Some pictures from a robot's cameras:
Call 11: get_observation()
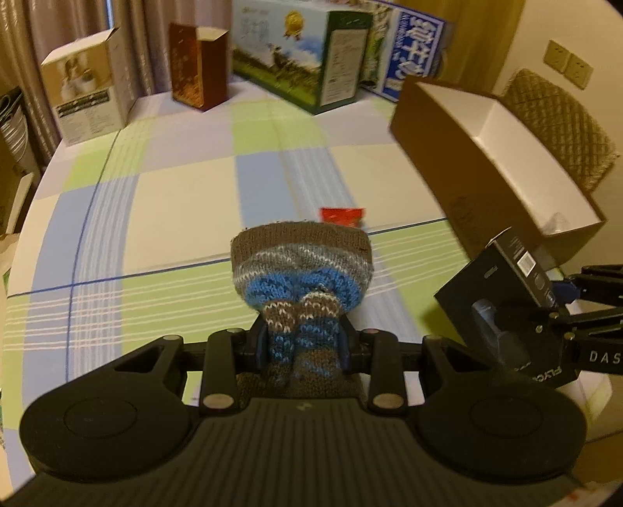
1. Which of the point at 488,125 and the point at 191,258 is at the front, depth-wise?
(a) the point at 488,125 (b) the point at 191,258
b
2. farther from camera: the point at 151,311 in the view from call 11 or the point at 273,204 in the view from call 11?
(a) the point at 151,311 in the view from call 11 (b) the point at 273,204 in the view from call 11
b
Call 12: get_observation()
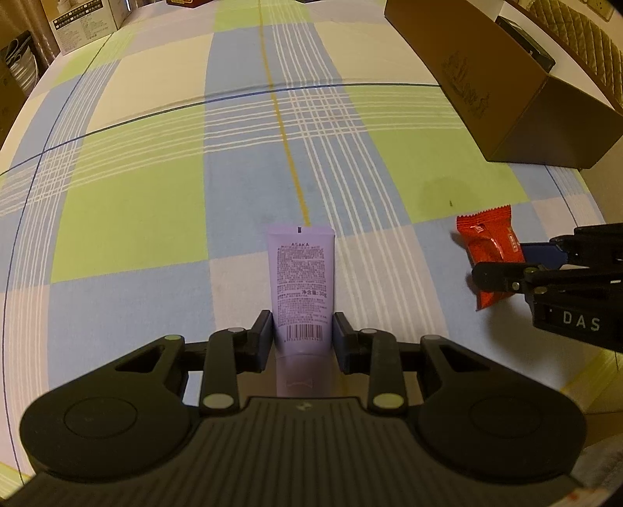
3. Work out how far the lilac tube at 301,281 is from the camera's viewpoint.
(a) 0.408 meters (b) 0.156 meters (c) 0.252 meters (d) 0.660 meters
b
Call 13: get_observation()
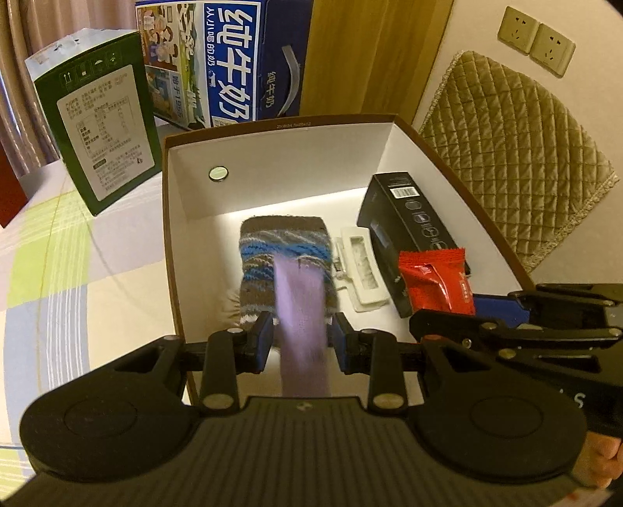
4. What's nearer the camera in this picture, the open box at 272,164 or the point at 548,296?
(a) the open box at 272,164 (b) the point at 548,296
b
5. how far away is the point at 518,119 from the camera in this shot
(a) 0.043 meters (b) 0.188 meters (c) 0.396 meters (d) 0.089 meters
c
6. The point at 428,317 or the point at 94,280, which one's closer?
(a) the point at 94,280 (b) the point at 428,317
b
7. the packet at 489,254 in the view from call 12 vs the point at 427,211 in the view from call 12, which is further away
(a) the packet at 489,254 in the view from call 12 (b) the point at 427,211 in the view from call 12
b
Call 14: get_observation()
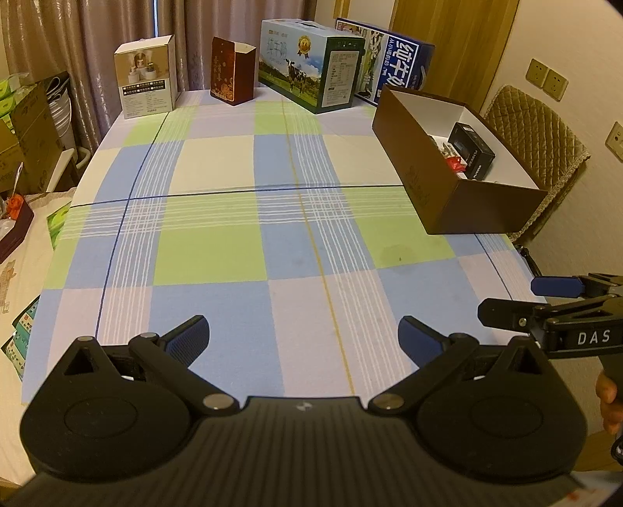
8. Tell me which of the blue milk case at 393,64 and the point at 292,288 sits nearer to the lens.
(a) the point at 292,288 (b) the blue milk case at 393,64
a
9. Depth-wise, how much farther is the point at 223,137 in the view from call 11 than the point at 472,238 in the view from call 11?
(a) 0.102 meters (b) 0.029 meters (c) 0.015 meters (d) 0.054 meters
a
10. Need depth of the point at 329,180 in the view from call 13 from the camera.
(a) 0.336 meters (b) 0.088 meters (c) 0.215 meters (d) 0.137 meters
a
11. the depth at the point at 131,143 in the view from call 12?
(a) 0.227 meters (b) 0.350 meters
a
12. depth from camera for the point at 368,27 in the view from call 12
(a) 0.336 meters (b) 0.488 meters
a
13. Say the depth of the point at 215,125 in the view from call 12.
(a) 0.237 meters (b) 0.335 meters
a
